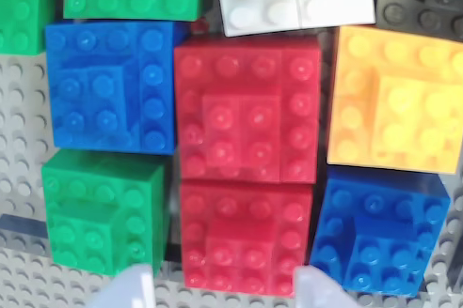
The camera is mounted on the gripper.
1. Can you estimate how wide the red brick actually is in m?
0.032
2. Guess how far the red brick is from the lens. In m, please.
0.121
